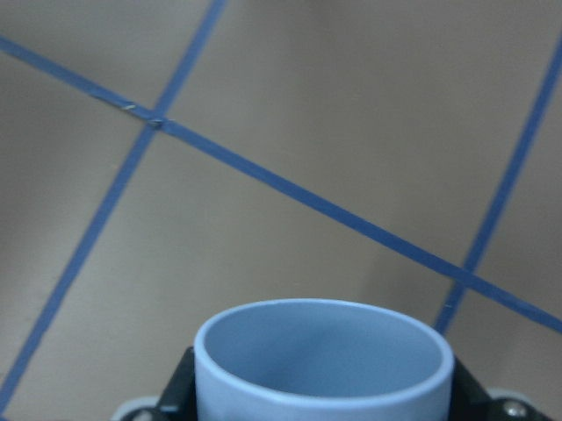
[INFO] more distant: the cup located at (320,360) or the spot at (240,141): The spot at (240,141).
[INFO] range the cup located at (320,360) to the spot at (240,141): 17.2 cm.
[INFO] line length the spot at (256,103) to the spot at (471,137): 15.5 cm.
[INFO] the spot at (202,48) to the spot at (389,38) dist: 13.6 cm.
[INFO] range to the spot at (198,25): 29.8 cm.
